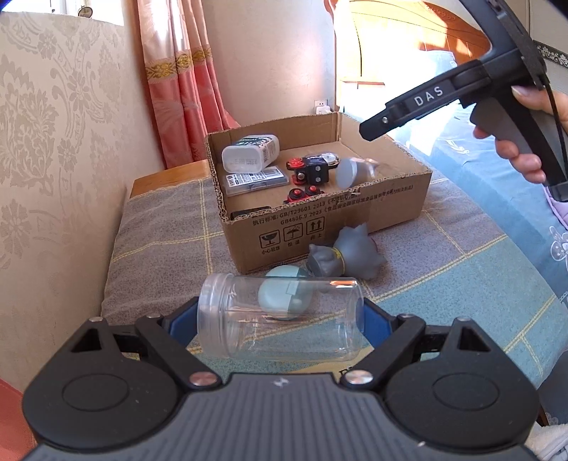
**Pick the farther one: the point at (187,122) or the mint round case.**
The point at (187,122)

**How far away from the viewer does the point at (73,293) sit?**
About 213mm

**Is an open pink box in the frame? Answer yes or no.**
No

**Point to the box.**
(320,220)

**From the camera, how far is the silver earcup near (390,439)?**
I can't see the silver earcup here.

